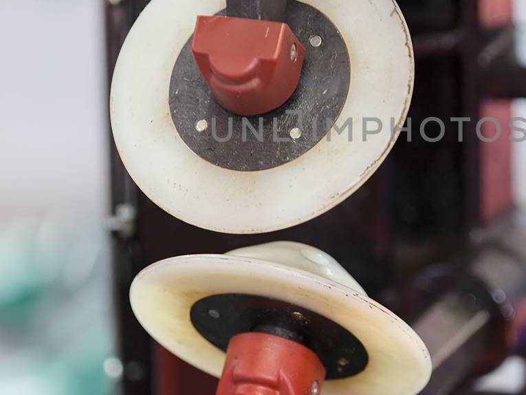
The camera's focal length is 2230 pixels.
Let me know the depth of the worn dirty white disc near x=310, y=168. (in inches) 35.6 in
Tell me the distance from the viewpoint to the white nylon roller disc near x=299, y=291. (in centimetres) 90.2 cm
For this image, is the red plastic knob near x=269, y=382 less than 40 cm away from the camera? no
